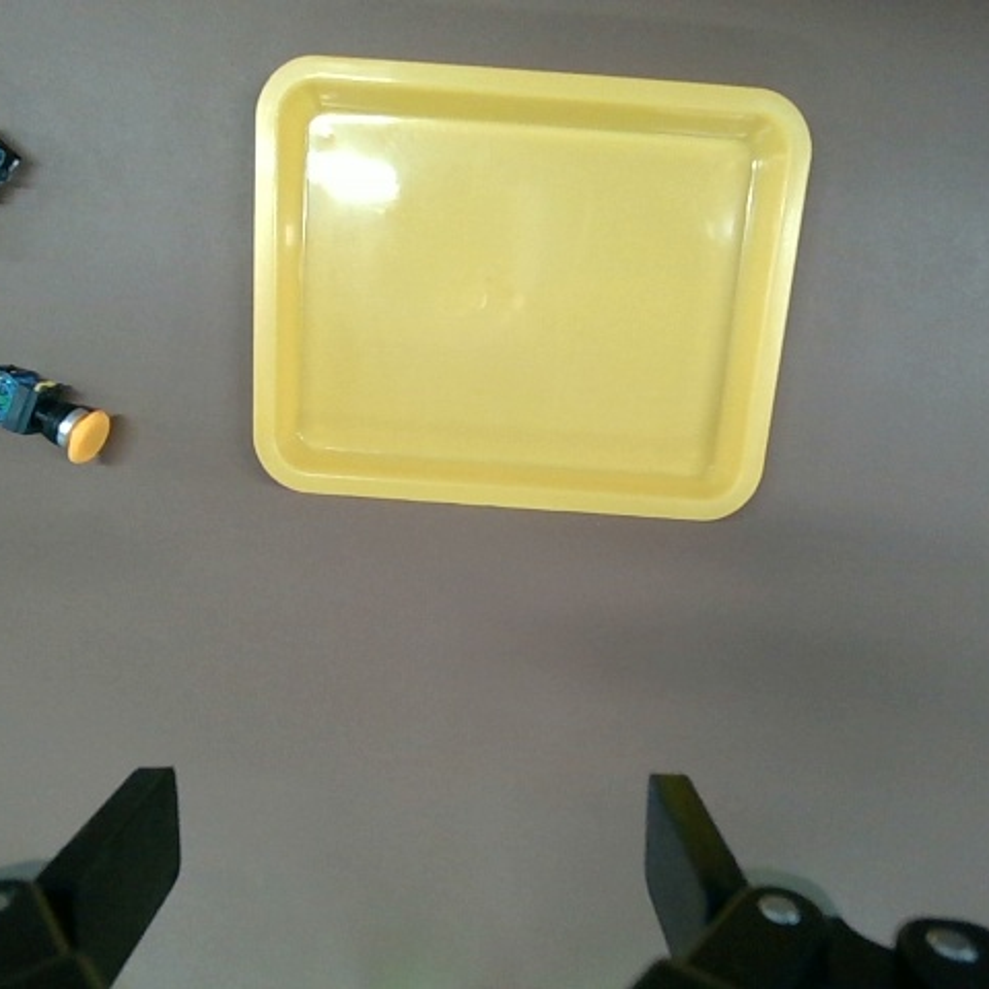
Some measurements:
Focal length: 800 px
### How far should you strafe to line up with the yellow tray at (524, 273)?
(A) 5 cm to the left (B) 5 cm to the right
B

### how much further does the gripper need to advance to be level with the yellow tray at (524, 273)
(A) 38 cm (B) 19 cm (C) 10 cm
A

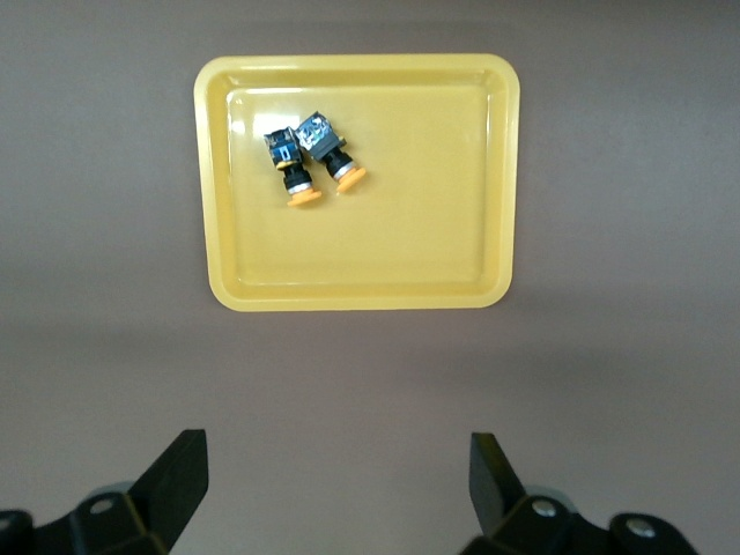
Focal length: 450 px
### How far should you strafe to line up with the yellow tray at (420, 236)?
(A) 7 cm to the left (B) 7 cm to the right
B

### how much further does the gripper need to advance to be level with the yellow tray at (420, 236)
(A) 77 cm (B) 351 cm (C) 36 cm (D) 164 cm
C

